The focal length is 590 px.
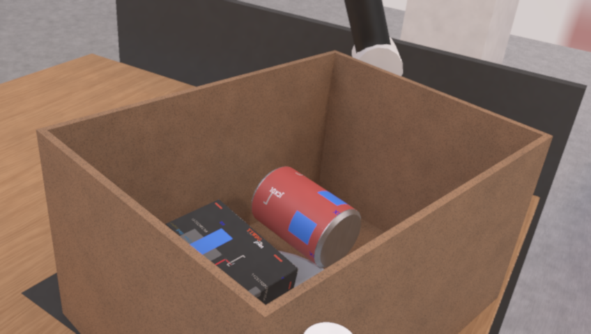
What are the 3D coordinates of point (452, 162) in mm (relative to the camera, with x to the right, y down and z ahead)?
(184, -5, 696)

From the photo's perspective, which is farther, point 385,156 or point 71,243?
point 385,156

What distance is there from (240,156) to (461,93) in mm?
476

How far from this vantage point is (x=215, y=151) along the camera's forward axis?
0.688 meters

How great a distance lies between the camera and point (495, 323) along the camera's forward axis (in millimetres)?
1180

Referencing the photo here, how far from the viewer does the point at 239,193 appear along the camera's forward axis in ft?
2.467

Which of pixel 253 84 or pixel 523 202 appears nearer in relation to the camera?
pixel 523 202

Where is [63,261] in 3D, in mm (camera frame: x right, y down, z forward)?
(-228, 93, 582)

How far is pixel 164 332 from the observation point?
0.460m

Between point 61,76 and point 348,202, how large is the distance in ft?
2.216

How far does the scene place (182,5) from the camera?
1243 mm

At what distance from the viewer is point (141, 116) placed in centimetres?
59.3

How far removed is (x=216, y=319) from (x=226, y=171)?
0.338 metres

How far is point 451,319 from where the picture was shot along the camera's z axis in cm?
62.1

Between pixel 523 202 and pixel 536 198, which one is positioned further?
pixel 536 198

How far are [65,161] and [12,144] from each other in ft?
1.646

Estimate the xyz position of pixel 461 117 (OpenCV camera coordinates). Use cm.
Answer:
(18.7, -5.5, 67.0)

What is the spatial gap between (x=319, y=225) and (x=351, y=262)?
0.722 feet

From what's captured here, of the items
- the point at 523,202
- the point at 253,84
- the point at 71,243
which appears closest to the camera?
the point at 71,243

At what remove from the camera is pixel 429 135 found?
0.707 meters

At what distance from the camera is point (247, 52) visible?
121.0 cm

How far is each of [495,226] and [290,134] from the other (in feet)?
0.964

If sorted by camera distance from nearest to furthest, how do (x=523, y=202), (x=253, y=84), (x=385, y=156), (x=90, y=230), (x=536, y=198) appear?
(x=90, y=230) → (x=523, y=202) → (x=253, y=84) → (x=385, y=156) → (x=536, y=198)
